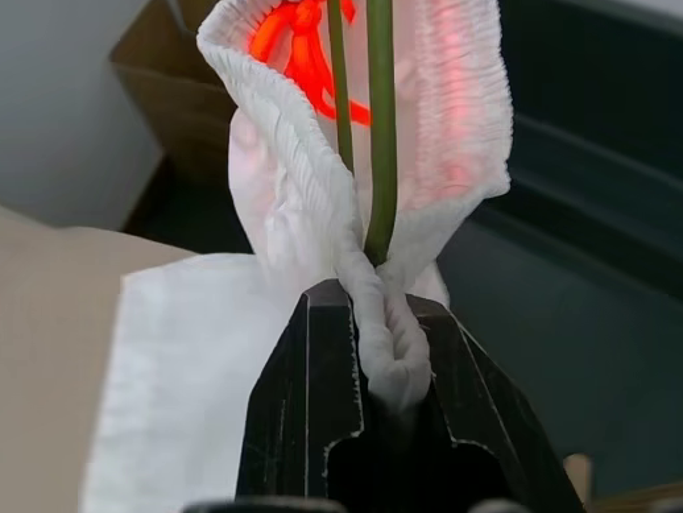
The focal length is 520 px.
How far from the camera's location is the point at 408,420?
6.3 centimetres

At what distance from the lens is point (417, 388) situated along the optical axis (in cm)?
6.3

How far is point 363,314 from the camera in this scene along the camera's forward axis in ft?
0.233

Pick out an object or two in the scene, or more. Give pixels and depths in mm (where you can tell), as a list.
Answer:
- wire hanger (376, 103)
- shorts (343, 180): 88 mm

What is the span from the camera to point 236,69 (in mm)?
113

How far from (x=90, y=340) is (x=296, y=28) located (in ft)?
0.938

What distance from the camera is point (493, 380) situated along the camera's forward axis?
0.065 m

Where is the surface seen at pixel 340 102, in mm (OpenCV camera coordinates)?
(0, -32, 110)

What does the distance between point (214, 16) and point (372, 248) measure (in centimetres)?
8.2

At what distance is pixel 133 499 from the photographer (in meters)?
0.288

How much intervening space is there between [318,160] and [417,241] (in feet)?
0.079

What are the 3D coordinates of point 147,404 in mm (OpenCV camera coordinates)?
(-121, 92, 318)

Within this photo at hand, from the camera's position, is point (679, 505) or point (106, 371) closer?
point (679, 505)

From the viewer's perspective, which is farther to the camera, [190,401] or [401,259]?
[190,401]

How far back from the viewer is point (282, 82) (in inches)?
4.05

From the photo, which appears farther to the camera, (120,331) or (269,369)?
(120,331)

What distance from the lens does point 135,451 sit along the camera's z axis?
303 millimetres

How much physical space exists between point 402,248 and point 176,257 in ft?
1.061
